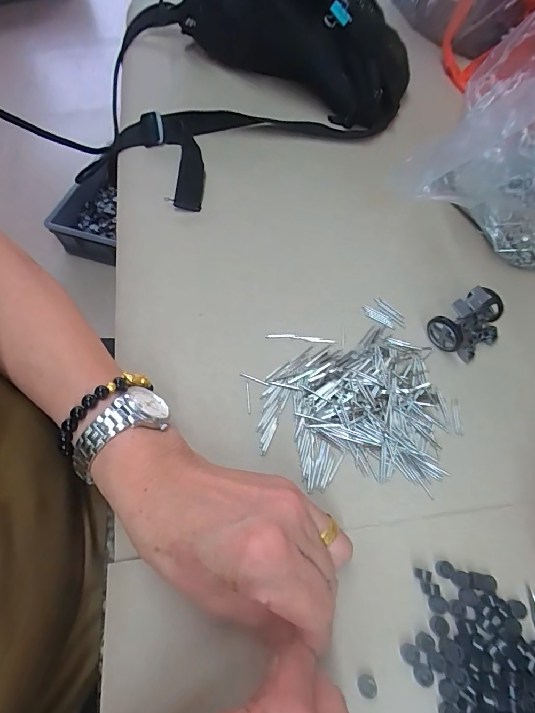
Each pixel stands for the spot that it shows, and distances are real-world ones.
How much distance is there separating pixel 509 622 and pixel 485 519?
0.051 metres

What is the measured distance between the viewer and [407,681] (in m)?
0.201

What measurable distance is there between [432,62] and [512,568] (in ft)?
1.664

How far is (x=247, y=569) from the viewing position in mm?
166

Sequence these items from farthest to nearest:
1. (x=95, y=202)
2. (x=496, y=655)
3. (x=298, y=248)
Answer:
(x=95, y=202), (x=298, y=248), (x=496, y=655)

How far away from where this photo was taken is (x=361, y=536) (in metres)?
0.233

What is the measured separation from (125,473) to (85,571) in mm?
106

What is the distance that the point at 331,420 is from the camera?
10.26 inches

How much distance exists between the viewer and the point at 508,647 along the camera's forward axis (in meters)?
0.200

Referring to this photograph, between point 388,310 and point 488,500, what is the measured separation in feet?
0.472

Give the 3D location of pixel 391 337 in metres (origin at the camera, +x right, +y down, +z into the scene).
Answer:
(0.093, -0.015, 0.293)

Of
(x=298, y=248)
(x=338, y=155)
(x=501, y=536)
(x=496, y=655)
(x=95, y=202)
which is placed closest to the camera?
(x=496, y=655)

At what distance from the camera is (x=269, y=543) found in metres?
0.168

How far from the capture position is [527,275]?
0.316 m

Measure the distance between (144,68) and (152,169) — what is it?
21.5 centimetres

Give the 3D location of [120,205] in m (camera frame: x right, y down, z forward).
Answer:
(-0.136, -0.139, 0.359)

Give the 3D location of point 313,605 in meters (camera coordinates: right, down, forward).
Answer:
(0.020, 0.112, 0.174)

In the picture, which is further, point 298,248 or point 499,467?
point 298,248

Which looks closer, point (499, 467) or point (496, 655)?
point (496, 655)

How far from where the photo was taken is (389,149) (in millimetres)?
389

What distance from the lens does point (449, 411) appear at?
10.40 inches

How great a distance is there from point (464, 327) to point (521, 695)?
0.674 ft

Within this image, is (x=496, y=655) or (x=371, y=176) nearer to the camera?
(x=496, y=655)
